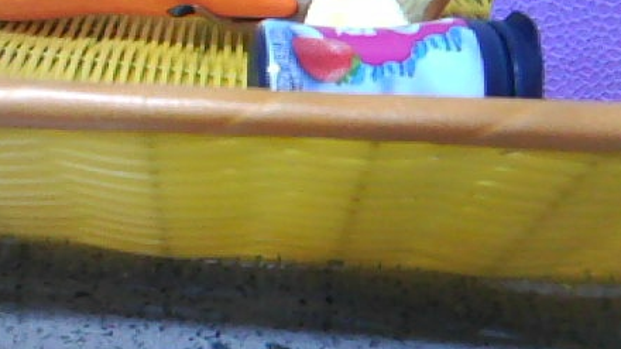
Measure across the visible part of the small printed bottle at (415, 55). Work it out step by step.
True size ~ 8.3 cm
Endpoints: (251, 55), (541, 55)
Apparent size = 541 - 251 = 290 px
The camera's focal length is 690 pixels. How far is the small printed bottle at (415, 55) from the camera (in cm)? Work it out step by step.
Distance from the camera = focal length * true size / apparent size = 690 * 8.3 / 290 = 19.7 cm
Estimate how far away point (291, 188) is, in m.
0.148
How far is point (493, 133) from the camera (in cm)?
12.9
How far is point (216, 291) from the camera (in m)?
0.194
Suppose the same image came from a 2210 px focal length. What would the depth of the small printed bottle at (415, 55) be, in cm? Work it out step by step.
Distance from the camera = focal length * true size / apparent size = 2210 * 8.3 / 290 = 63.3 cm
